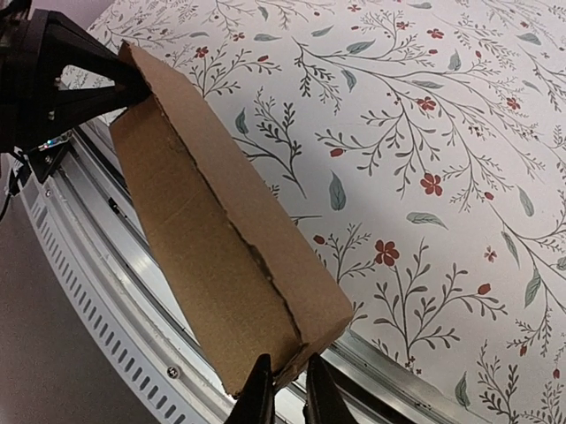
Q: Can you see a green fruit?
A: No.
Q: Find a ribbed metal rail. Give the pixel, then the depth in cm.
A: [96, 291], 25 cm
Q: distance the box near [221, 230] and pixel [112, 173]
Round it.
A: The segment joining the box near [221, 230] and pixel [112, 173] has a length of 22 cm.
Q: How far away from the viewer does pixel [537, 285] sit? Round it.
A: Looking through the camera, pixel [537, 285] is about 17 cm away.
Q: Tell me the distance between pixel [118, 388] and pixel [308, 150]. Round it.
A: The real-world distance between pixel [118, 388] and pixel [308, 150] is approximately 28 cm.
